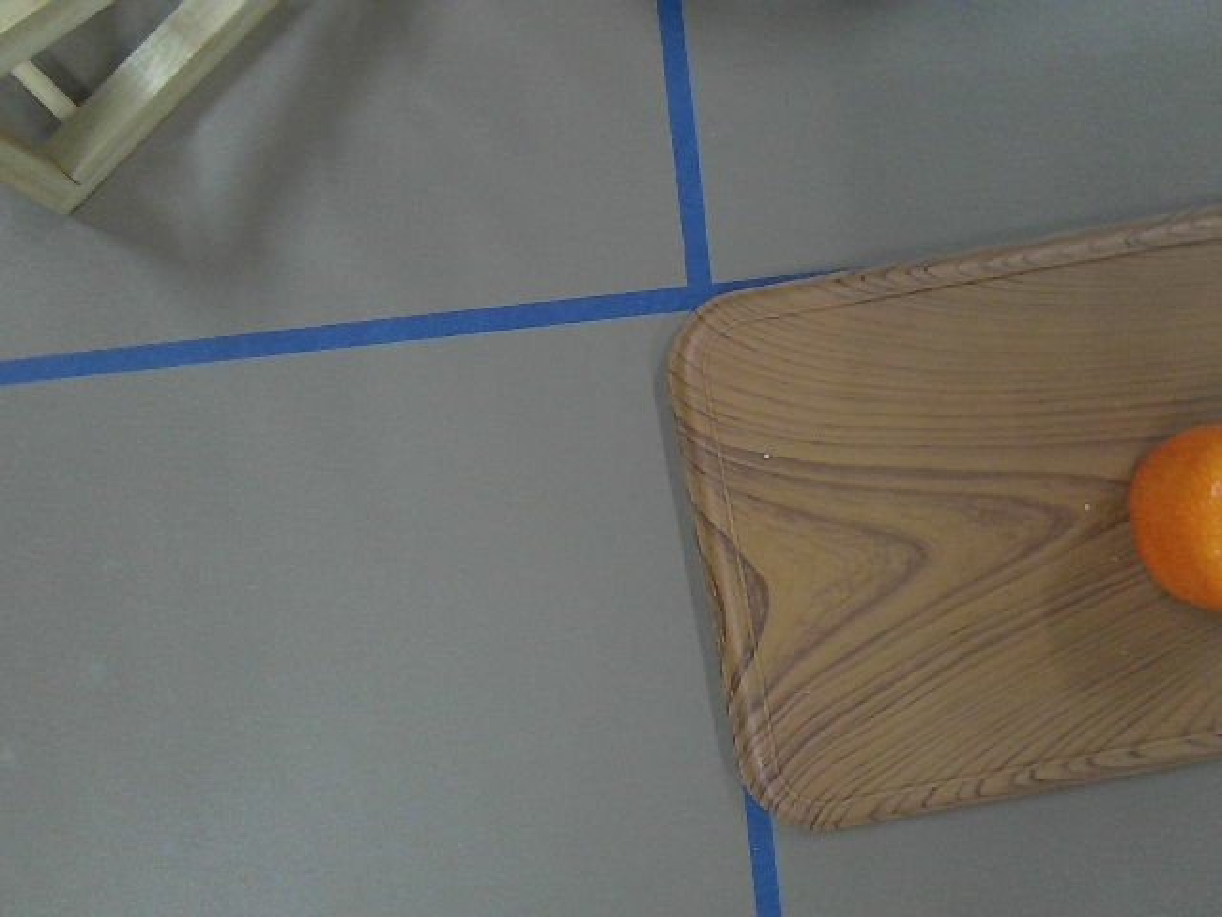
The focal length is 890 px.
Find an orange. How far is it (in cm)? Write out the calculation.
Location: (1177, 482)
Edges: (1175, 436), (1175, 595)
Span in the image = 595 - 436 = 159 px
Physical span ~ 6.1 cm
Depth = focal length * physical span / span in the image = 890 * 6.1 / 159 = 34.1 cm
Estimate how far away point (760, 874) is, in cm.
35.8
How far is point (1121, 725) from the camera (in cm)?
35.0
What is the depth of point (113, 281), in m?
0.364
